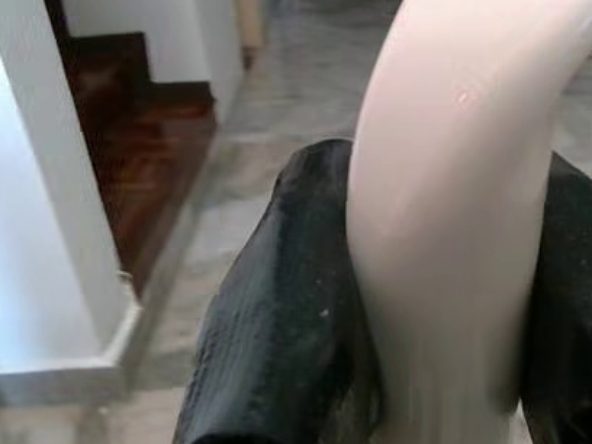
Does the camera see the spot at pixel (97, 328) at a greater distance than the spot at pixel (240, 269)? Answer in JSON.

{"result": true}

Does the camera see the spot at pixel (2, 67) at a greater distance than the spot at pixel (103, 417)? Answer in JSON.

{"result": false}

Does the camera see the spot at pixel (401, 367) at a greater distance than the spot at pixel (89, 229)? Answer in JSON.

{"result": false}

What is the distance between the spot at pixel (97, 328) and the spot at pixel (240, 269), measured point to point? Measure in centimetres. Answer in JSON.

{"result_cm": 105.5}

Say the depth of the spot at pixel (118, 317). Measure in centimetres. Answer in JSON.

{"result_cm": 112.9}

